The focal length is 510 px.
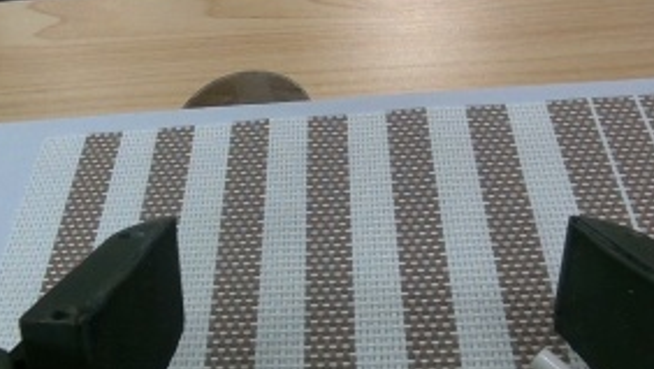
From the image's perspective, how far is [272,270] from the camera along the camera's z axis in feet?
0.403

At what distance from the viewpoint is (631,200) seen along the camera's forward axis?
0.124 m

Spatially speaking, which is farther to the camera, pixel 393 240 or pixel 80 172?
pixel 80 172

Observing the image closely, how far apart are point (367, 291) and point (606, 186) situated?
0.219ft

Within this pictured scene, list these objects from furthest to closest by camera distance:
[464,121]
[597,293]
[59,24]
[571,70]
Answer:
[59,24] → [571,70] → [464,121] → [597,293]

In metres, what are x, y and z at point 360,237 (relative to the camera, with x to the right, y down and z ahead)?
(0.008, 0.013, 0.126)

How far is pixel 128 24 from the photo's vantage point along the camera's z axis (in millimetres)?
219

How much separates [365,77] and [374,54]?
13mm

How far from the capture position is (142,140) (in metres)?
0.152

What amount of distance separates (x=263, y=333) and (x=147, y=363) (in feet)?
0.129

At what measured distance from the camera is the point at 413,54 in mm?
191

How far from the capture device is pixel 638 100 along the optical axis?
142 millimetres

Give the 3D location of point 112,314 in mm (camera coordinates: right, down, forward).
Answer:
(-29, 18, 67)

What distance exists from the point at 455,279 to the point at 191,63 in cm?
13.7

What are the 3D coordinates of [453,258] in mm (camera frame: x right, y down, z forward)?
(30, 18, 120)

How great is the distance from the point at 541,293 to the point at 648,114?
0.210ft

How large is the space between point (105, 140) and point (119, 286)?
0.314ft

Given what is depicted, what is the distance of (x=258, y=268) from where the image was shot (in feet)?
0.406

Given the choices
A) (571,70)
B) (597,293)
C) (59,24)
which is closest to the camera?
(597,293)

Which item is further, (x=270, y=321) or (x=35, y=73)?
(x=35, y=73)

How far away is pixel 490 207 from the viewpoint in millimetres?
127

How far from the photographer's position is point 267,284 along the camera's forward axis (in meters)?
0.121
